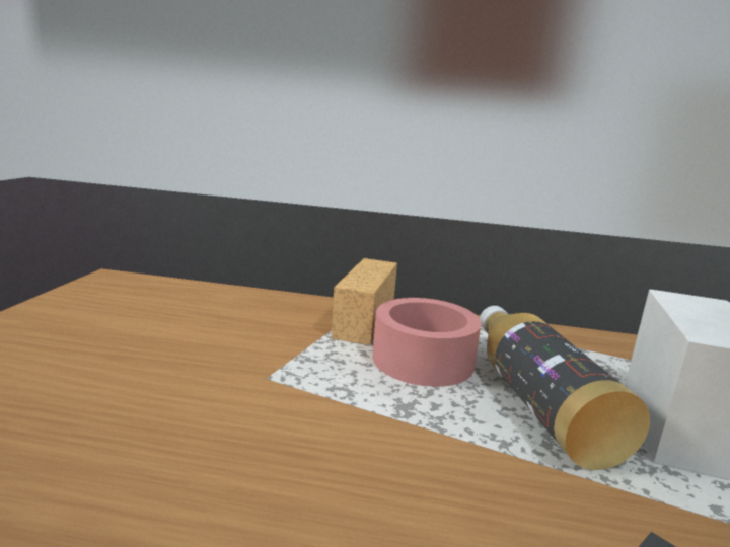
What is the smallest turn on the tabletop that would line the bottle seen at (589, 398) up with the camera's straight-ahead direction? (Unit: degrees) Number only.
11

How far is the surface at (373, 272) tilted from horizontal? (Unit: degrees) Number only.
0

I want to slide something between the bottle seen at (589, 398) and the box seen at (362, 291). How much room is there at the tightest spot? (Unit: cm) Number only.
10.6

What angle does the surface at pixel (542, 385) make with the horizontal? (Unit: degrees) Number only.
67

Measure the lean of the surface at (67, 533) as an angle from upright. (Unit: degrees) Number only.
90

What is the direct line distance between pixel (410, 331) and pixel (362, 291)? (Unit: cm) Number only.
8.2

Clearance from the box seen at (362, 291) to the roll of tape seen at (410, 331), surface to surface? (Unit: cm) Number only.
0.7

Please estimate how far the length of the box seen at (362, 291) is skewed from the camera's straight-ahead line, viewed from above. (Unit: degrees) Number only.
13

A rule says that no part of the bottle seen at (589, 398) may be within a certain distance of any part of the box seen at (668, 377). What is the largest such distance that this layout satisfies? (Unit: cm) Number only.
1.6

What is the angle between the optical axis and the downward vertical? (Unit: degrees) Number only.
73

